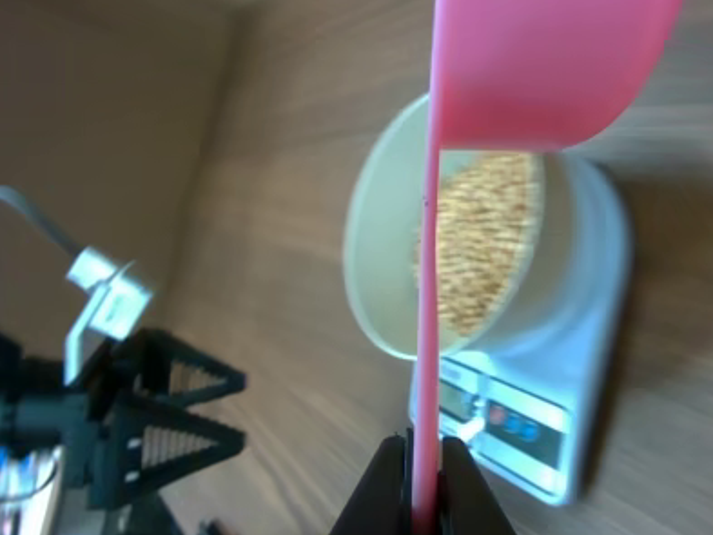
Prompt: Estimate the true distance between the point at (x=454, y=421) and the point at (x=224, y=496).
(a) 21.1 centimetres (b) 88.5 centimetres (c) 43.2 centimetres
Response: (c)

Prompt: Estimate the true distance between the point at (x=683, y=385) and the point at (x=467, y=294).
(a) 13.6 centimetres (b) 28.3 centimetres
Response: (a)

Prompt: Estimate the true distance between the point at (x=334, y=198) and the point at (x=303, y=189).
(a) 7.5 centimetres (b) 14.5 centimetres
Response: (a)

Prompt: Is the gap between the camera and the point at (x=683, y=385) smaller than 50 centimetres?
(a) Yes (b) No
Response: (a)

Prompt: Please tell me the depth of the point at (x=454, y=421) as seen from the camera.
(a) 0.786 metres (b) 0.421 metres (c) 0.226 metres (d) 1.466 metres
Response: (b)

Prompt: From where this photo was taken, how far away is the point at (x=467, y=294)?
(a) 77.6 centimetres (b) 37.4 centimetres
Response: (b)

